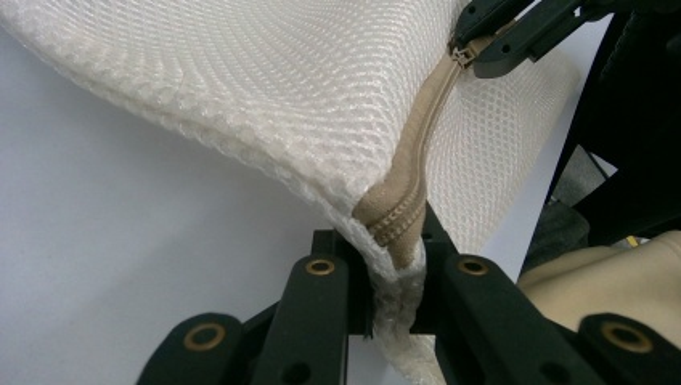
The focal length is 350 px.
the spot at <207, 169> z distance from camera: 11.7 centimeters.
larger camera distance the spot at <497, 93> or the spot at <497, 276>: The spot at <497, 93>.
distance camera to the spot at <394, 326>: 8.2 centimeters.
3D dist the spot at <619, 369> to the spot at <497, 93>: 15.6 centimeters.
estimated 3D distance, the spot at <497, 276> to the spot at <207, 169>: 9.3 centimeters.
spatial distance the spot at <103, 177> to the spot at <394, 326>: 9.3 centimeters.
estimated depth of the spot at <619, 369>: 4.8 centimeters.
